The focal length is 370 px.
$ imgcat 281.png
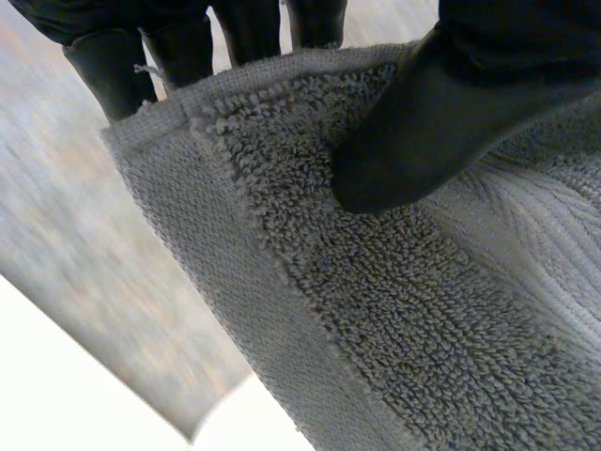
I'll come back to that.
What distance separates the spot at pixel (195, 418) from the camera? 58.0 cm
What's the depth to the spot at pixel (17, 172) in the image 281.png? 48.8 cm
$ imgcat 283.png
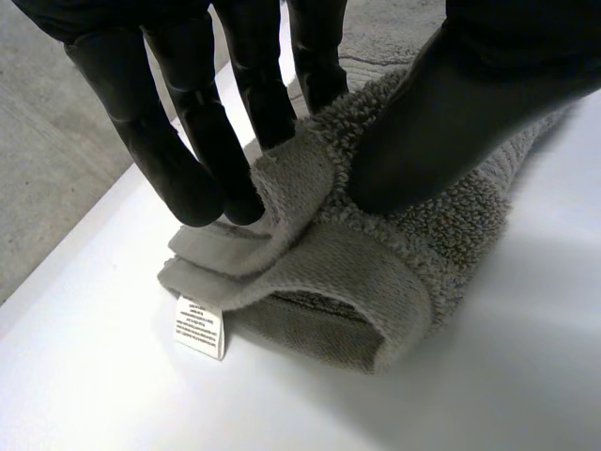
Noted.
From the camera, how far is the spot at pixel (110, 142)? 59.9 cm
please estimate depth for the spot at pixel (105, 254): 38.7 cm
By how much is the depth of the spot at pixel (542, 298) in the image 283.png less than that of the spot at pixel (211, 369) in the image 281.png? 39.8 cm
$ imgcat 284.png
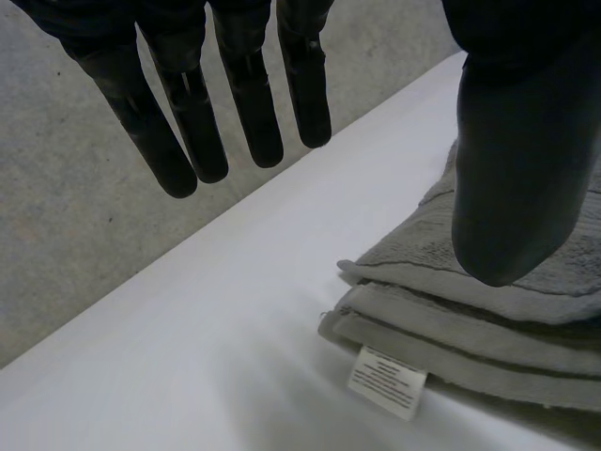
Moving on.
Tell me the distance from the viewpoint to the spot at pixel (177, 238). 66.2 cm
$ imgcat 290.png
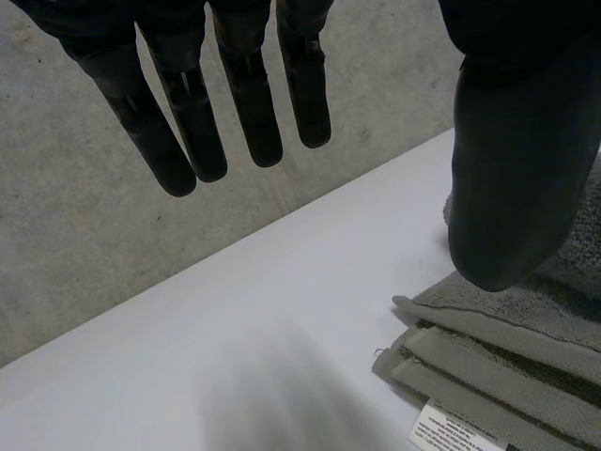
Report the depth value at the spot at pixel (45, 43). 51.8 cm
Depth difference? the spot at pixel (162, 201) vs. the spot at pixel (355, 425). 38.7 cm
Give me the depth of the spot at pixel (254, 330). 37.5 cm
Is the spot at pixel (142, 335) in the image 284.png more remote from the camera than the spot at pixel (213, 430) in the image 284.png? yes
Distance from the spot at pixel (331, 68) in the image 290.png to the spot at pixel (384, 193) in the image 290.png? 27.0 cm
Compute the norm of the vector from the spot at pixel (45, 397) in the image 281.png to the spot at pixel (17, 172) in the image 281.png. 29.1 cm
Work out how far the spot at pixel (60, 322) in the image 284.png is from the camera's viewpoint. 59.3 cm
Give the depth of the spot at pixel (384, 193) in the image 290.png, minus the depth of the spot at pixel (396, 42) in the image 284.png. -21.9 cm
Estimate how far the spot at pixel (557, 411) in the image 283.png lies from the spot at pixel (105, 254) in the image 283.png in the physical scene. 39.5 cm
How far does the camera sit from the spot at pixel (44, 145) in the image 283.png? 54.3 cm
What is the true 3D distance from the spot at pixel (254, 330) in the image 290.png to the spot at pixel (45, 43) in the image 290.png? 50.3 cm
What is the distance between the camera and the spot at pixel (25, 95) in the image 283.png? 52.3 cm
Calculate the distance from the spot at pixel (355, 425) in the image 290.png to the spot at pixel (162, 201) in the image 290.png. 49.9 cm
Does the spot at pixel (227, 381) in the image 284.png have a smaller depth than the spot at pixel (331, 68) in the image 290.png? yes
